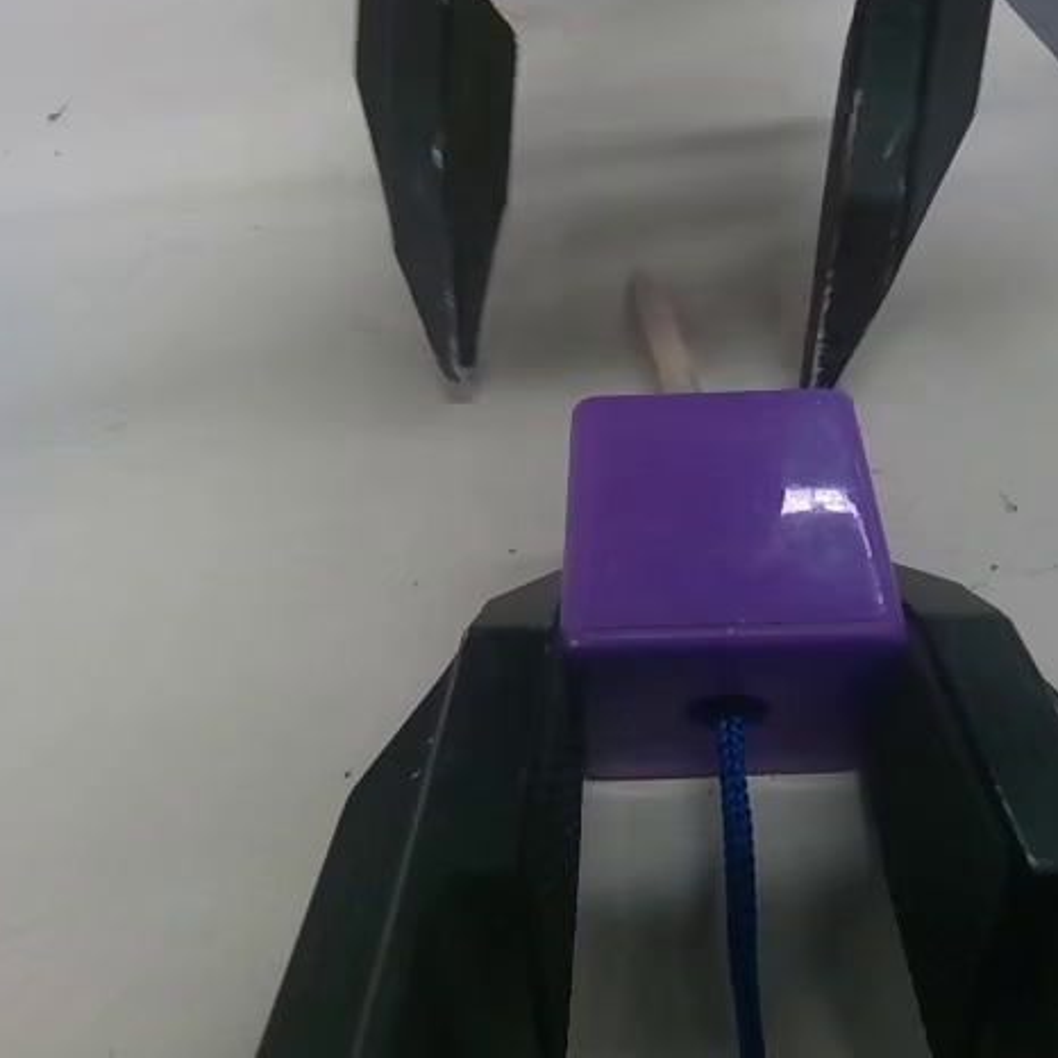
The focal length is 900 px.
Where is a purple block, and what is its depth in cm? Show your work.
Location: (729, 571)
Edge pixels: (564, 589), (893, 578)
Size in pixels = sqrt((893 - 564)**2 + (589 - 578)**2) = 329 px
Actual size ~ 2.9 cm
Distance from the camera = focal length * actual size / size in pixels = 900 * 2.9 / 329 = 7.9 cm
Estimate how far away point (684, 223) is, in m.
0.148
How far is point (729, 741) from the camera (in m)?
0.082
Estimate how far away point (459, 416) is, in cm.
12.7
